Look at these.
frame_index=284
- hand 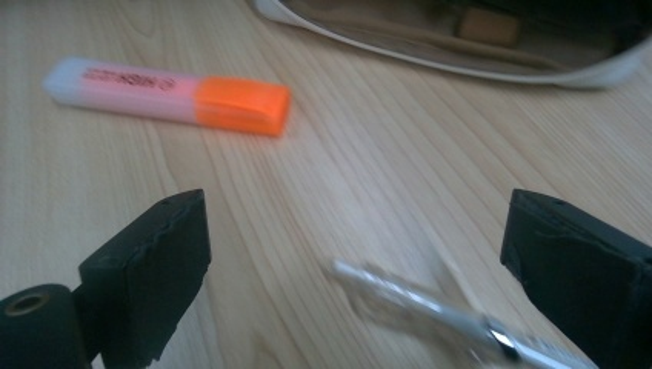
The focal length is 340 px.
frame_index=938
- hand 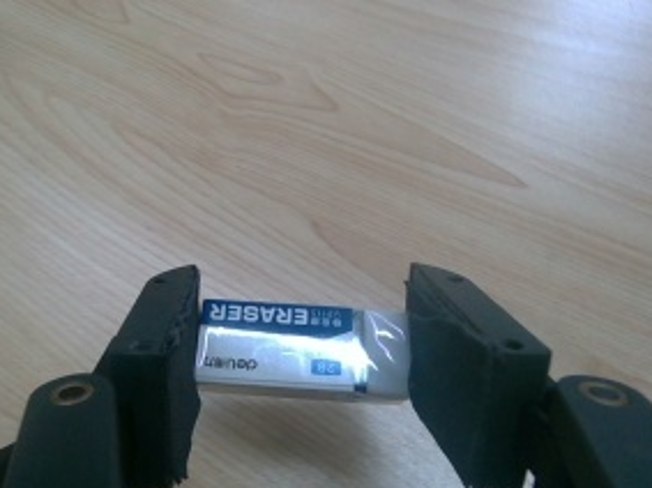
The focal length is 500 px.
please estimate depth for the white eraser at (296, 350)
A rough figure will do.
3 inches
